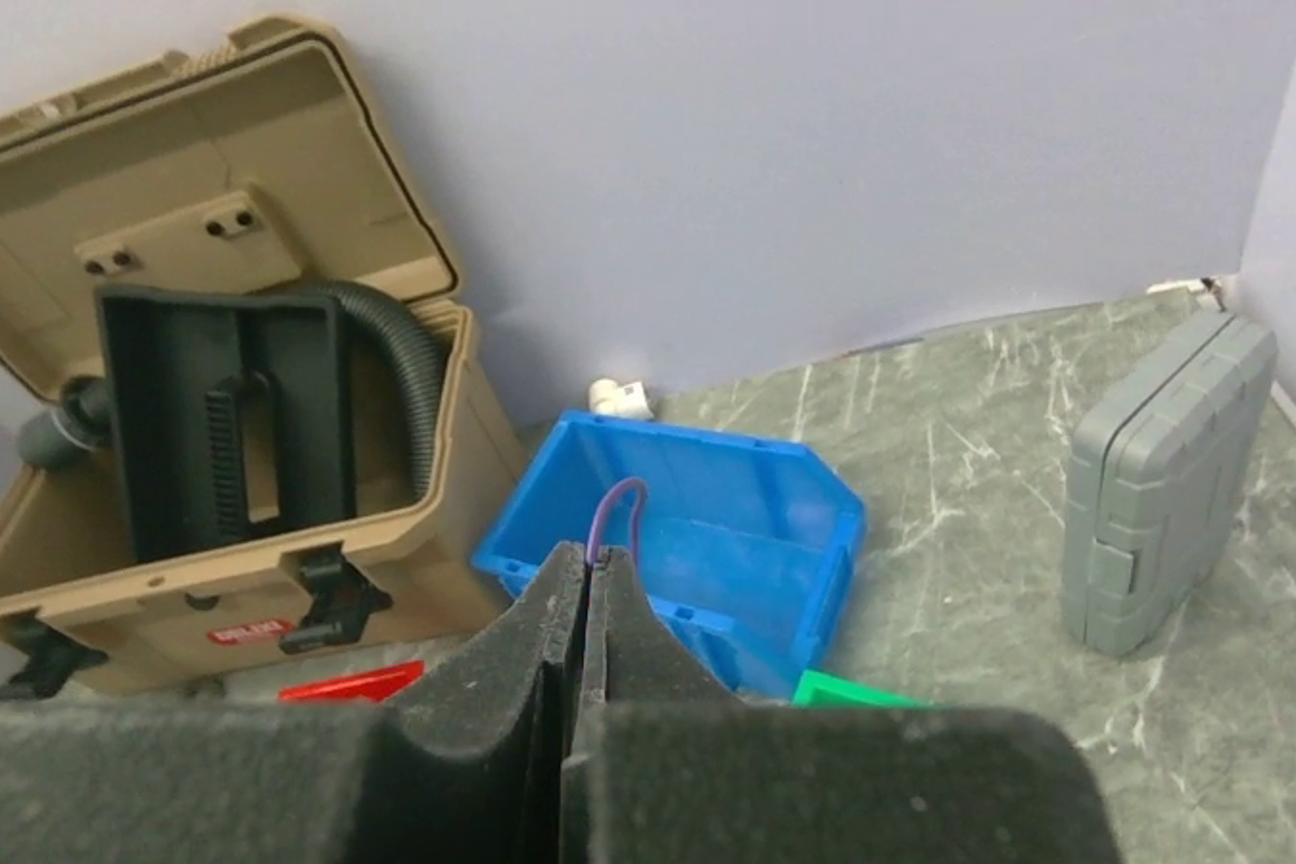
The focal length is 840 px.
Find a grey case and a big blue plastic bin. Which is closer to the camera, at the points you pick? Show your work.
Grey case: at (1164, 440), depth: about 39.8 cm
Big blue plastic bin: at (757, 517), depth: about 65.3 cm
Compare the depths: 39.8 < 65.3
Closer: grey case
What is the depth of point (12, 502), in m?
0.725
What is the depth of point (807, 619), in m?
0.547
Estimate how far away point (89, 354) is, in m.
0.794
